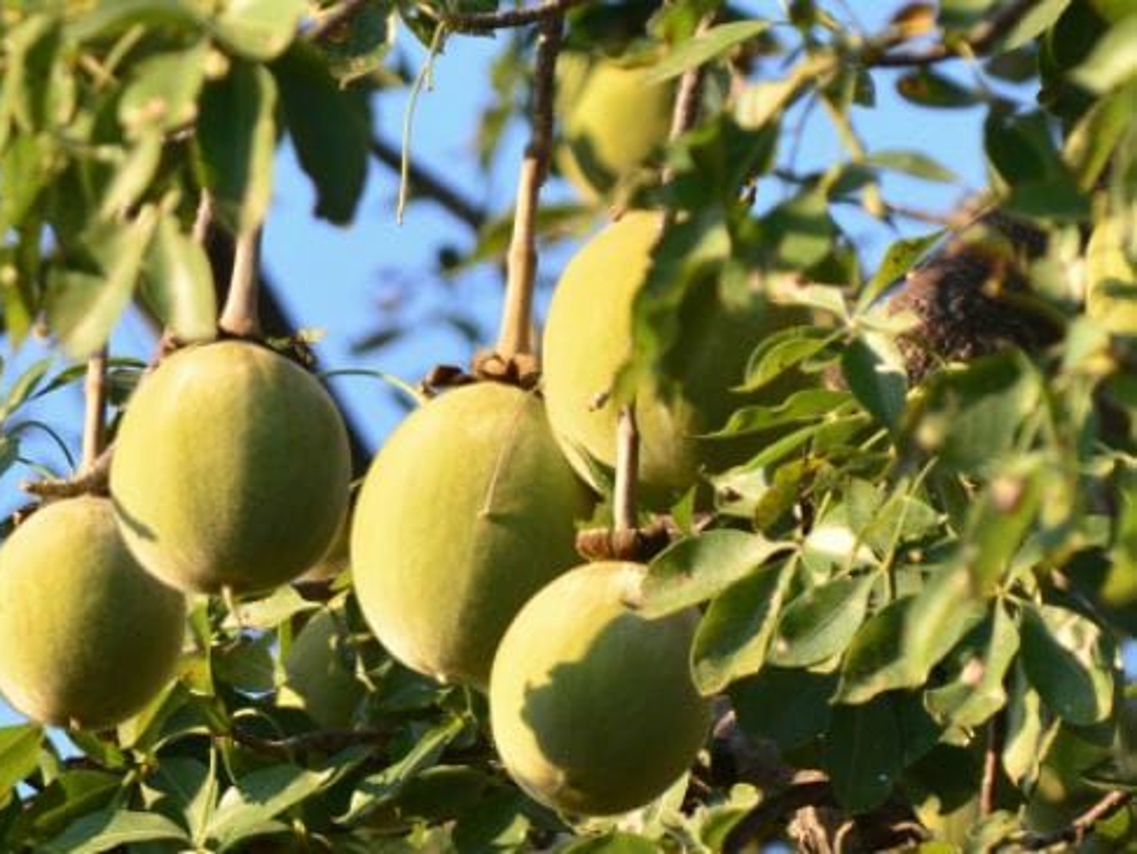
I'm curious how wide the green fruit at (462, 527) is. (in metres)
0.11 m.
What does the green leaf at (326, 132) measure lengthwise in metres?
0.08 m.
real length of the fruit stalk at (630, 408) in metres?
0.27 m.
